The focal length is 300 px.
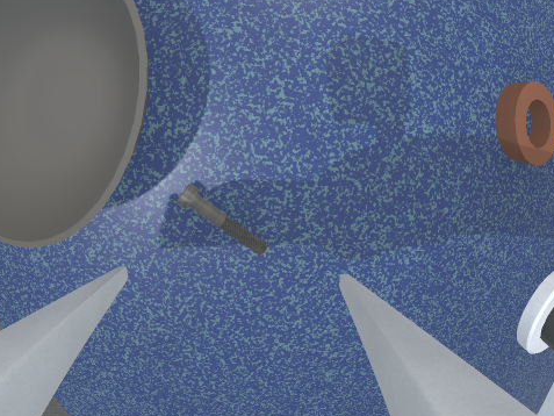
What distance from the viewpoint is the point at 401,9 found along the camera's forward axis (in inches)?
5.43

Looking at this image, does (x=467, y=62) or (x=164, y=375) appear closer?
(x=467, y=62)

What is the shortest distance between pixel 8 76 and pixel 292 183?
179mm

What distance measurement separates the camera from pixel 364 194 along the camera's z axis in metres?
0.164

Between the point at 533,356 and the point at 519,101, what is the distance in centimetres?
29.8

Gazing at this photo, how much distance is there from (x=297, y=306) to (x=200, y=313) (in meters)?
0.060

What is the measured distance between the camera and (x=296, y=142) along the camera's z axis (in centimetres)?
15.3

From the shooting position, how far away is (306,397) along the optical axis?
20.4 cm

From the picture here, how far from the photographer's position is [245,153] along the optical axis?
152 millimetres

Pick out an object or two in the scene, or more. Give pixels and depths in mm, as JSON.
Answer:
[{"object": "bolt", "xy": [220, 219], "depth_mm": 150}, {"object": "bowl", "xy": [41, 99], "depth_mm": 127}]

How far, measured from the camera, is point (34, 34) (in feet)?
0.359

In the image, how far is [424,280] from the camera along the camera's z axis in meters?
0.184

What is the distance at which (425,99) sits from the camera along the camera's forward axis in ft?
0.502

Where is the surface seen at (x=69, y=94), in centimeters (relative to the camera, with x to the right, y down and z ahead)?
(-11.1, -6.2, 12.9)

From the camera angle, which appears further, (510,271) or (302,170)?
(510,271)

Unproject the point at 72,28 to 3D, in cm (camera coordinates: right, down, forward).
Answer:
(-10.7, -9.7, 11.5)

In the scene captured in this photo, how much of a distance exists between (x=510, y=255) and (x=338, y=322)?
0.149 metres
